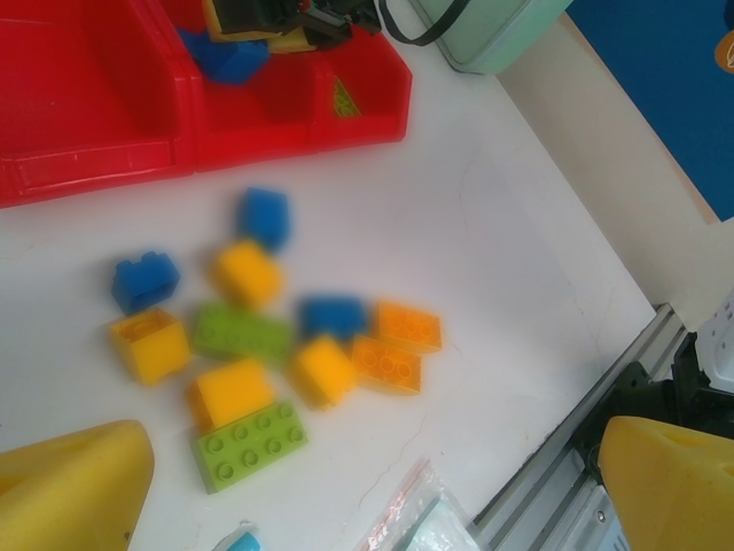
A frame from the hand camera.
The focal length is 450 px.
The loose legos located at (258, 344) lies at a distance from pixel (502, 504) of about 24.9 cm.
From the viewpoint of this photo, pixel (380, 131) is 45.7 cm away.
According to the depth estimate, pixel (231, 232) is 35.1 cm from the camera.
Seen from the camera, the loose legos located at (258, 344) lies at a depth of 30.1 cm.
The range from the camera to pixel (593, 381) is 52.3 cm.
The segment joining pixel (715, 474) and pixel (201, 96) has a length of 32.7 cm.
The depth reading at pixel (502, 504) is 37.7 cm.
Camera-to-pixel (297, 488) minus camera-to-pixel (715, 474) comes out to 22.6 cm.
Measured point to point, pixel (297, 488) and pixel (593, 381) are 38.6 cm apart.
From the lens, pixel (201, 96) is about 30.5 cm away.
